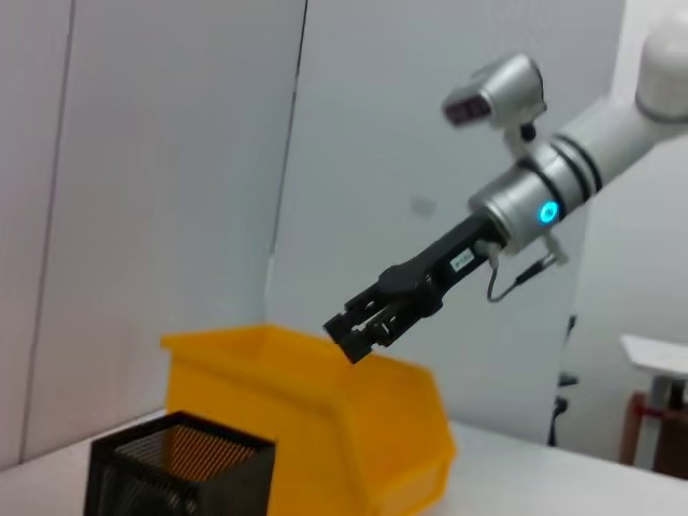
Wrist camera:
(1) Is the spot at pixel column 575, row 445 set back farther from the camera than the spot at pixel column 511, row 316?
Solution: yes
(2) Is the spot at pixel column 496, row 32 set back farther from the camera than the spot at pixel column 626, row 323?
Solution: no
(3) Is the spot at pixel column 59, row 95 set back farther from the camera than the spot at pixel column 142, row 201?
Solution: no
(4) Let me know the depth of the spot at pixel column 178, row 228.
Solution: Its depth is about 69.9 cm.
